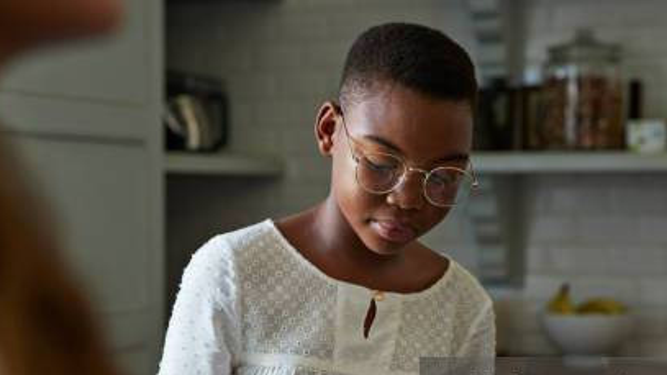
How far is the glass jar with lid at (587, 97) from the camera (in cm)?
355.5
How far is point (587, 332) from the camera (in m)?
3.650
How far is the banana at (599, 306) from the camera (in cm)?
371.3
